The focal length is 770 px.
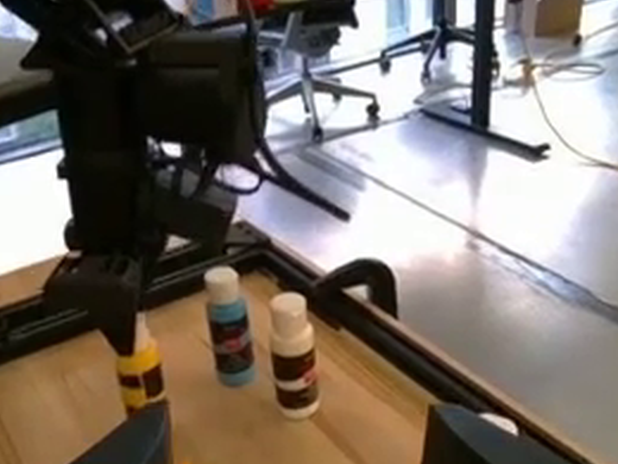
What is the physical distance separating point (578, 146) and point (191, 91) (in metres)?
3.112

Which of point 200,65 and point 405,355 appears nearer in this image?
point 200,65

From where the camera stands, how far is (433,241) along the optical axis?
8.804 feet

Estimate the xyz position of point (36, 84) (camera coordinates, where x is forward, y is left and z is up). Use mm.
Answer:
(1117, 401, 216)

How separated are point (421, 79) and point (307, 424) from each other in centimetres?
374.3

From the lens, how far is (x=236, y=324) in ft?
2.048

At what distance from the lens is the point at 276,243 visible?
837 mm

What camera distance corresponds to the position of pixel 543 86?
402.6 centimetres

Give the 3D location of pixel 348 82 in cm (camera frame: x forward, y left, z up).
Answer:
(413.8, -19.2, 77.5)

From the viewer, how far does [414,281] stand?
96.51 inches

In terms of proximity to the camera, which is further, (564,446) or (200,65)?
(564,446)

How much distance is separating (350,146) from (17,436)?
119.15 inches

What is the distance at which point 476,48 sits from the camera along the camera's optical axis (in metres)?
3.419

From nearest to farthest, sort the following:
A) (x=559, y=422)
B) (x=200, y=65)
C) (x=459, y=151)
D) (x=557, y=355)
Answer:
1. (x=200, y=65)
2. (x=559, y=422)
3. (x=557, y=355)
4. (x=459, y=151)

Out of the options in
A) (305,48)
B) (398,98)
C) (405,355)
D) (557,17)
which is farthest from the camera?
(557,17)

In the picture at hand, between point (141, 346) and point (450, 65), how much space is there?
3.981m

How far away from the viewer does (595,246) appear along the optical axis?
8.483 ft

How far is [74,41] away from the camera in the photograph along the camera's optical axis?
17.34 inches

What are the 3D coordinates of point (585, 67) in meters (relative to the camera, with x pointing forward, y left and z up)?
(4.231, -1.425, 0.843)

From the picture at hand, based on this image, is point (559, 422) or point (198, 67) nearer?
point (198, 67)

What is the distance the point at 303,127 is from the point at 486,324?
185.3 cm

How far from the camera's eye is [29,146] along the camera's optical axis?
12.061ft

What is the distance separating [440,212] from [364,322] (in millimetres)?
2231
